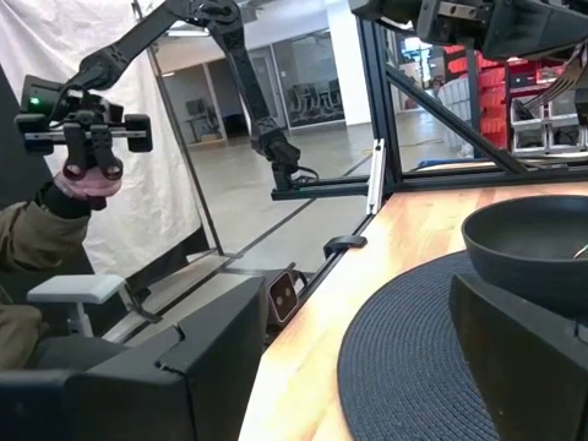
- Estimate the real-world distance between the spot at (409, 202) and the spot at (466, 80). (in feet)
- roughly 7.1 ft
- Of the two, the spot at (466, 80) and the spot at (409, 202), which one is farther back?
- The spot at (466, 80), I'd say.
- How far back from the lens is the spot at (320, 233)? (in feet)
- That's 9.6 ft.
